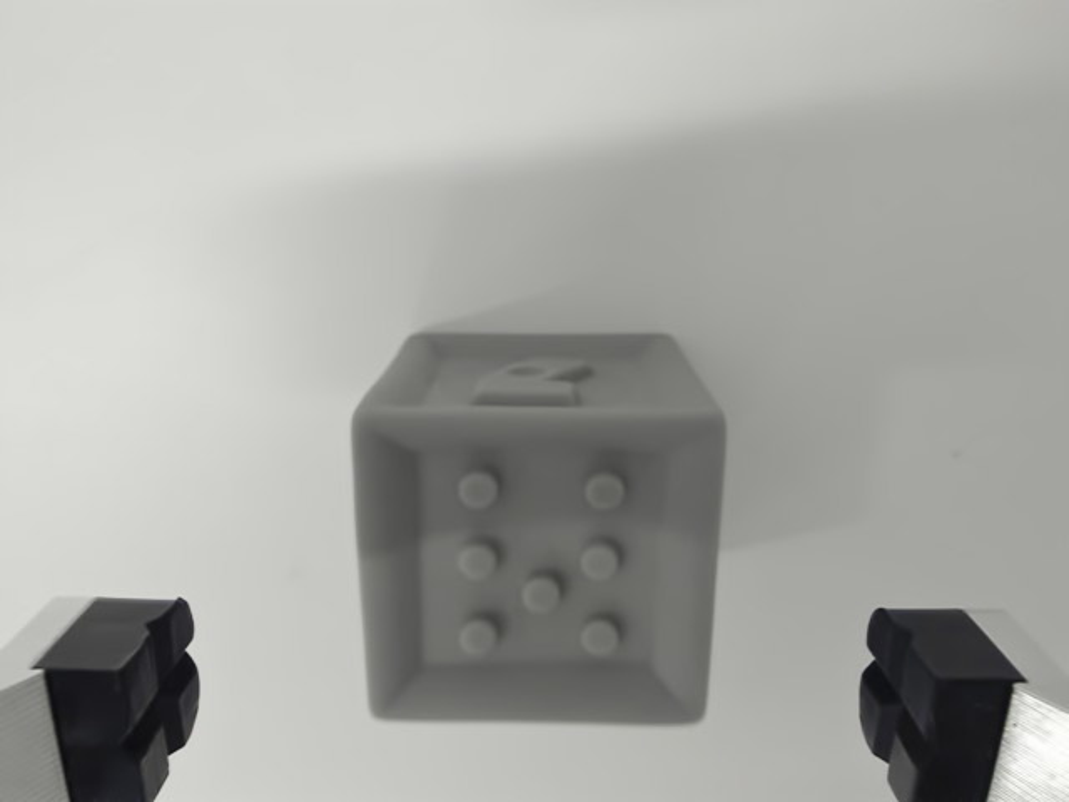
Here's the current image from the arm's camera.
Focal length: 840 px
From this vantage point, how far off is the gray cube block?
5.2 inches

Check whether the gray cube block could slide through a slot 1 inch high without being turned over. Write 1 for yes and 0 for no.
0

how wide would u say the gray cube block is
2.2 inches

